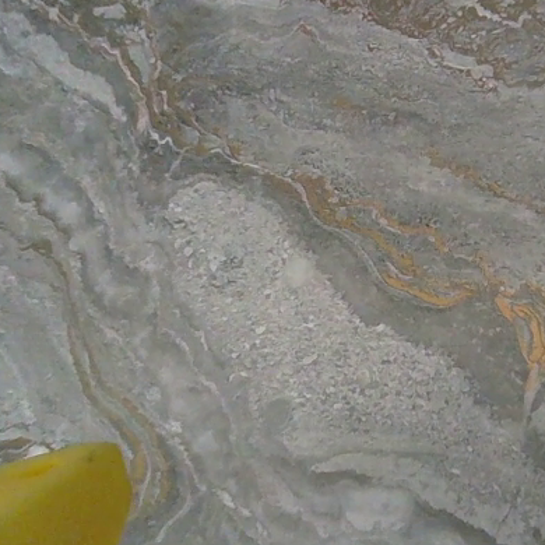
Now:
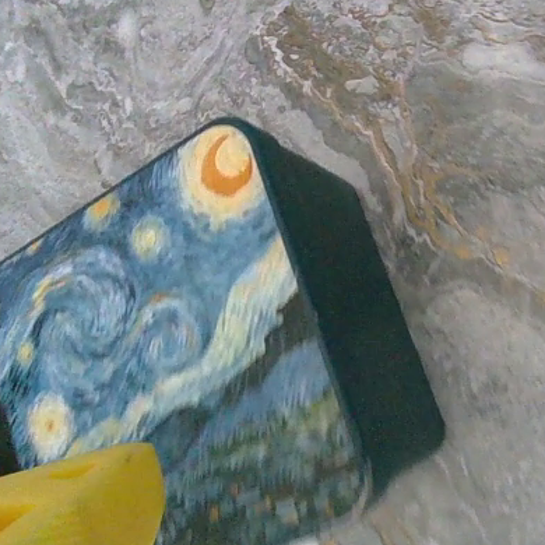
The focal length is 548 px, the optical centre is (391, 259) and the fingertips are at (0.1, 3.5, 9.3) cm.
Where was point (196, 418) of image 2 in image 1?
out of view
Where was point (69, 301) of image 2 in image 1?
out of view
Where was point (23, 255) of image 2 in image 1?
out of view
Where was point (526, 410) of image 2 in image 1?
[260, 279]
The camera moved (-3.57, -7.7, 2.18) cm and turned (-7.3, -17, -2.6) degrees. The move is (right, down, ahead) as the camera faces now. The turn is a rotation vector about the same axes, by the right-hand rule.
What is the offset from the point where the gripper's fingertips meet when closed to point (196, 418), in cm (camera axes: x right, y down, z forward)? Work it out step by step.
In image 1: out of view, so can't triangulate
Estimated depth ≈ 16.5 cm
Right of the camera = (x − centre x) × depth ÷ focal length = (196 − 391) × 16.5 ÷ 548 = -5.9 cm
Down from the camera = (y − centre y) × depth ÷ focal length = (418 − 259) × 16.5 ÷ 548 = 4.8 cm
Offset = (right, down, depth) − fingertips = (-5.9, 4.8, 16.5) − (0.1, 3.5, 9.3) = (-6.0, 1.3, 7.2) cm
Between the fingers? no
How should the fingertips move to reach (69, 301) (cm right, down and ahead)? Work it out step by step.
In image 1: out of view, so can't triangulate
Estimated depth ≈ 19.1 cm
Right of the camera ≈ -11.4 cm
Down from the camera ≈ 1.5 cm
Offset = (right, down, depth) − fingertips = (-11.4, 1.5, 19.1) − (0.1, 3.5, 9.3) = (-11.5, -2.0, 9.8) cm
Between the fingers? no
